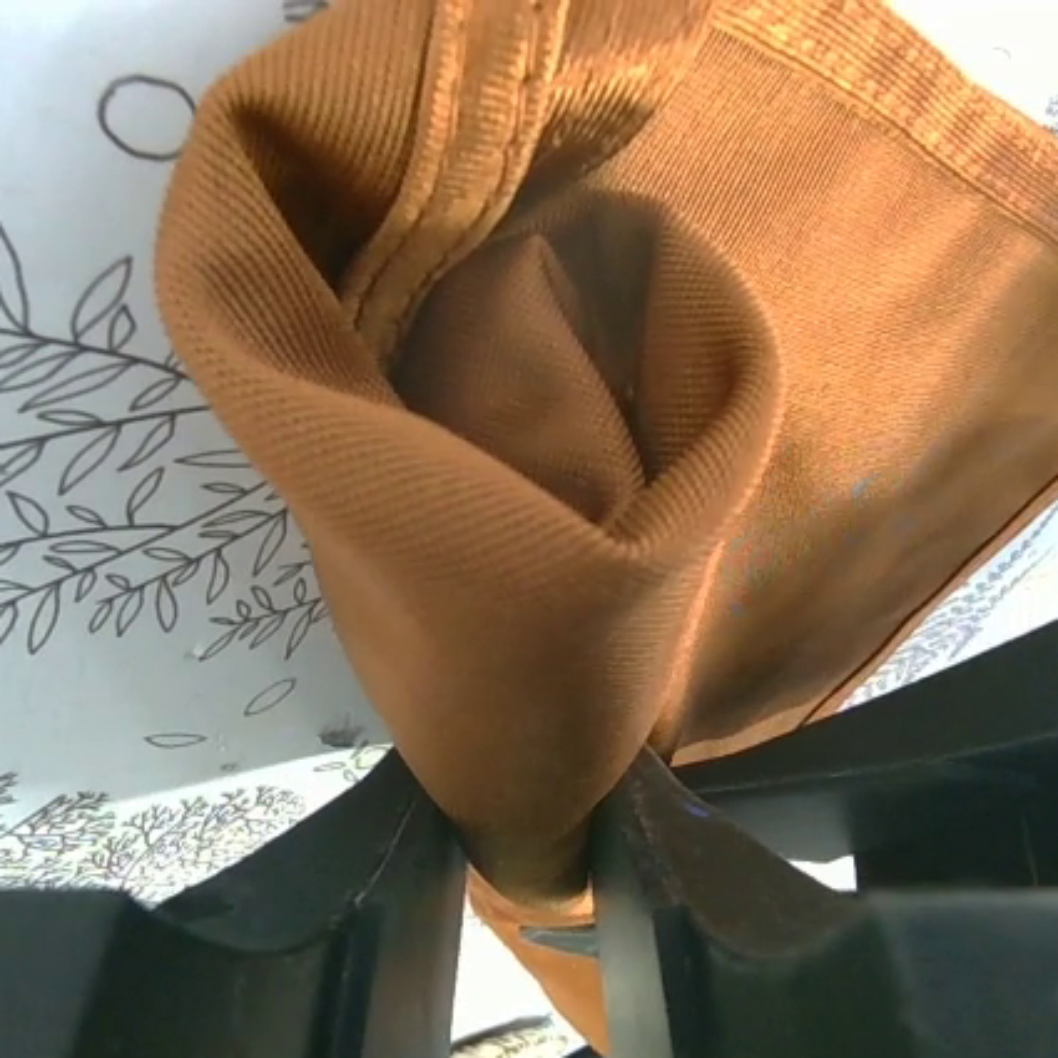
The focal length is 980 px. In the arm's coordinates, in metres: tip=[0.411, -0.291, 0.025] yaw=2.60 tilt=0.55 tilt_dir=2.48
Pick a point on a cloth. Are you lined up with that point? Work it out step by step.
Cloth: pixel (648, 337)
Where the gripper would land: (502, 693)
Offset right in the image ≈ 0.012 m
Offset up in the image ≈ 0.071 m
Image right, in the arm's axes = (cos(yaw), sin(yaw)) = (cos(2.60), sin(2.60)) = (-0.857, 0.516)
Image up, in the arm's axes = (-sin(yaw), cos(yaw)) = (-0.516, -0.857)
Move = offset right × image right + offset up × image up = 0.012 × (-0.857, 0.516) + 0.071 × (-0.516, -0.857) = (-0.047, -0.055) m
New position = tip + move = (0.411, -0.291) + (-0.047, -0.055) = (0.364, -0.346) m
Length of the move = √((-0.047)² + (-0.055)²) = 0.072 m
Lined up (within 0.02 m)? 0.072 ≥ 0.02, so no
